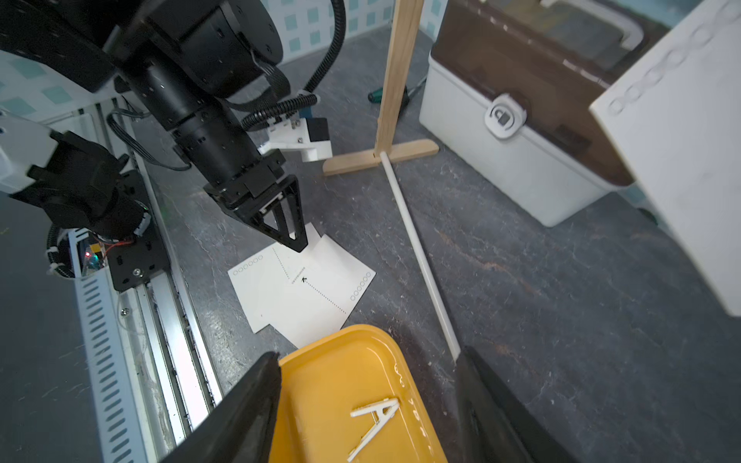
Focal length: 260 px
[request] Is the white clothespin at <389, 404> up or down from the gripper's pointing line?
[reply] down
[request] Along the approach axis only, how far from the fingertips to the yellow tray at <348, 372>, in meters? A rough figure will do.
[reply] about 0.16 meters
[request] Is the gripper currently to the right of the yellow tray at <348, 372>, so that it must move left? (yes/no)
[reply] yes
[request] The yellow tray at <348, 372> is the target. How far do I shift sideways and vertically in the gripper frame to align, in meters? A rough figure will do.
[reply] 0.02 meters to the left / 0.22 meters down
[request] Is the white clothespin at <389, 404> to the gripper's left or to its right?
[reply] right
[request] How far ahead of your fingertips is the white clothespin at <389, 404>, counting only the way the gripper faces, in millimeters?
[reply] about 129 millimeters
